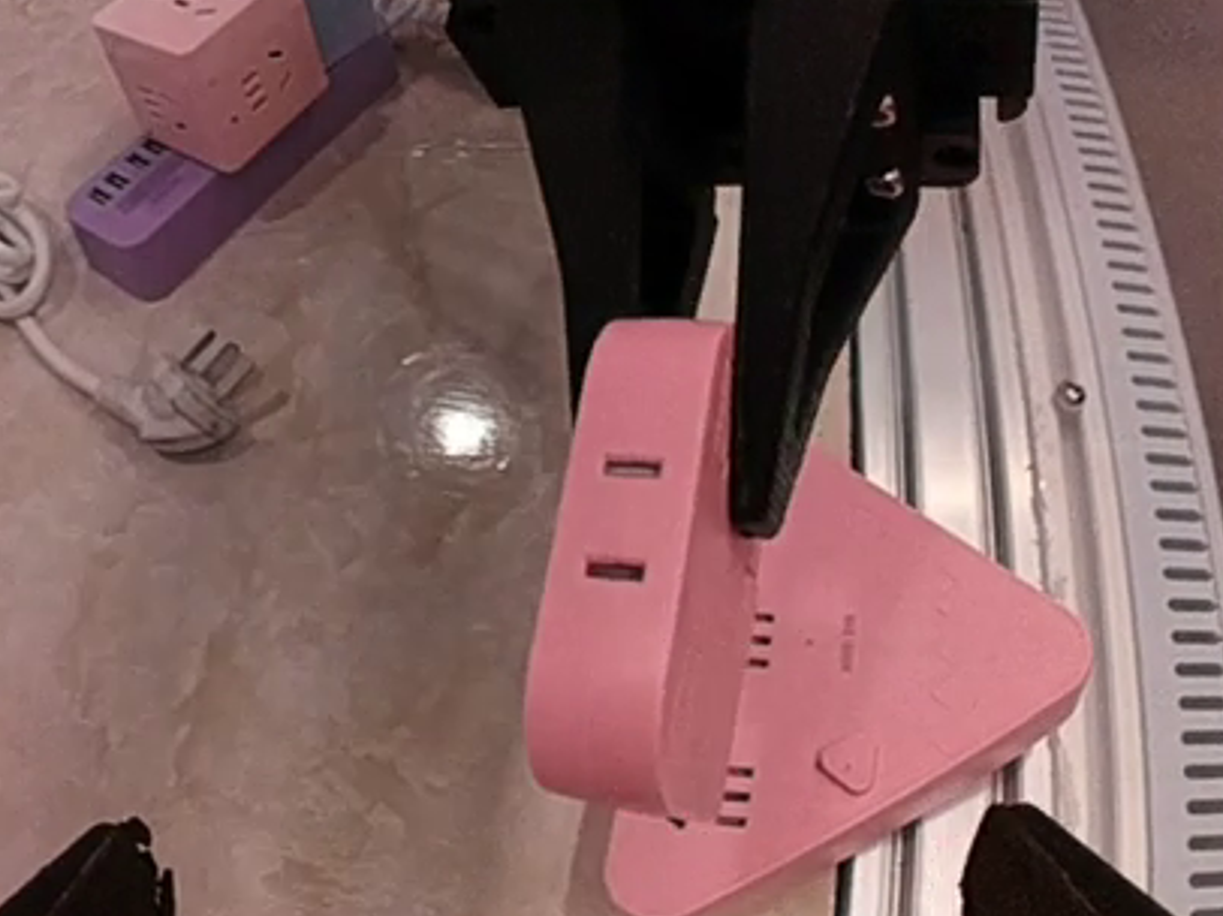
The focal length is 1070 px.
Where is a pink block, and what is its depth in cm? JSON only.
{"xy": [643, 637], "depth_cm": 11.6}
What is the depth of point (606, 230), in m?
0.15
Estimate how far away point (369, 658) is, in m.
0.30
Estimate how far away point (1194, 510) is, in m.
0.31
